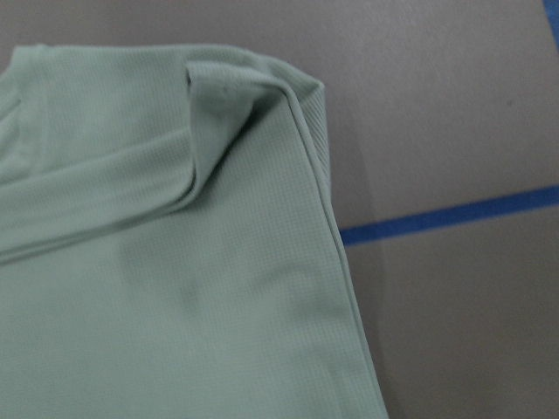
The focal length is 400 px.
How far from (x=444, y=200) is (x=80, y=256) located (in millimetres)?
217

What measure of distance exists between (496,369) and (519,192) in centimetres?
9.0

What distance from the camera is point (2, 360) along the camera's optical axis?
255 millimetres

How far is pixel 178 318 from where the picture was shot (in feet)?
0.759

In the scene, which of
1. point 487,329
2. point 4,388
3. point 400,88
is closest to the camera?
point 487,329

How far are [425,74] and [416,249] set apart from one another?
9.6 centimetres

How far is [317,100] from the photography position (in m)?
0.225

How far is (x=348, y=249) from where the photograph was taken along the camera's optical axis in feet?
0.724

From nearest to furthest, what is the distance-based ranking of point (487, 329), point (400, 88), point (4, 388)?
point (487, 329) → point (400, 88) → point (4, 388)

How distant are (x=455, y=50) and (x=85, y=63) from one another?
0.750ft

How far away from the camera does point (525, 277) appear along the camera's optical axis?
202 millimetres

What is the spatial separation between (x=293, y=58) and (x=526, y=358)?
202 millimetres

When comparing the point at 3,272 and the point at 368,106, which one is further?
the point at 3,272

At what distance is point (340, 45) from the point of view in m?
0.233

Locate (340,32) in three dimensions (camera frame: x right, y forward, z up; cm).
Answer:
(3.5, 23.4, 10.2)

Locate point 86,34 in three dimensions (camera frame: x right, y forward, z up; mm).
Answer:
(-130, 271, 117)

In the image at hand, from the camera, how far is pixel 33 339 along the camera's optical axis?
25.2 cm

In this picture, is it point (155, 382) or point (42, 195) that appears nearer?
point (155, 382)

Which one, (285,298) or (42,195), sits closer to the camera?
(285,298)

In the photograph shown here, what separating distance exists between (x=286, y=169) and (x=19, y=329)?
198 mm

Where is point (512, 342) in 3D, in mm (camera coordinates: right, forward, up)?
(115, 200, -67)

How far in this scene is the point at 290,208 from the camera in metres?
0.218

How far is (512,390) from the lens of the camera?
0.198m
